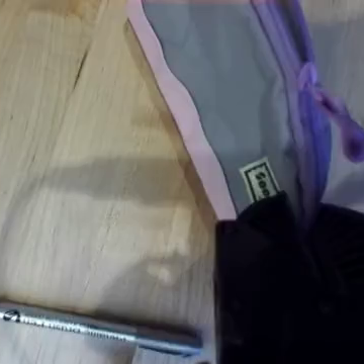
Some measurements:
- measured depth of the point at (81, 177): 26 cm.
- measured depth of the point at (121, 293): 25 cm.
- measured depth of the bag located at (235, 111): 19 cm.
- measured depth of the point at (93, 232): 26 cm.
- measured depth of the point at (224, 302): 13 cm.
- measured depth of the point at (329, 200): 26 cm.
